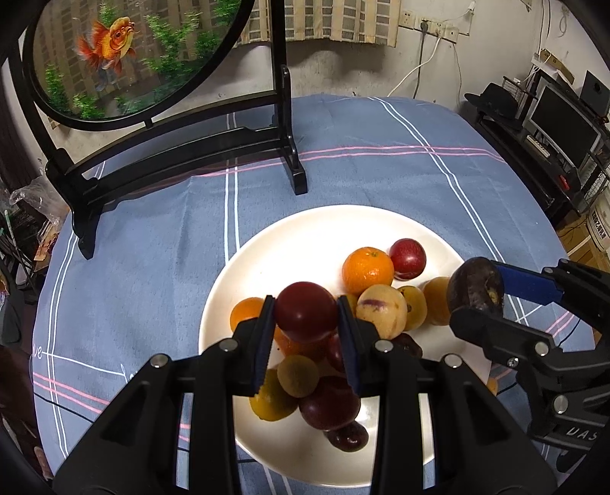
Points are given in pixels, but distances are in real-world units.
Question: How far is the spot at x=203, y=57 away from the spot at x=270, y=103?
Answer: Around 10.3 cm

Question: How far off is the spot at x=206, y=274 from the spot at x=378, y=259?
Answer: Around 16.6 cm

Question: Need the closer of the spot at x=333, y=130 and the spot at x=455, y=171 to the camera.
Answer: The spot at x=455, y=171

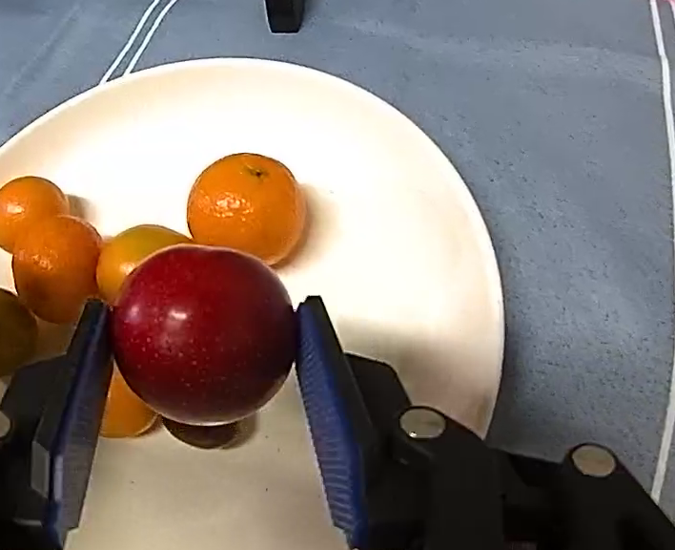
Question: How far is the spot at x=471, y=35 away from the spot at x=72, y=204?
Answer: Around 21.7 cm

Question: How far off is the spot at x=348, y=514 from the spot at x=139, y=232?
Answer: Around 16.6 cm

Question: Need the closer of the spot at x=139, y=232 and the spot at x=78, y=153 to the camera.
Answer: The spot at x=139, y=232

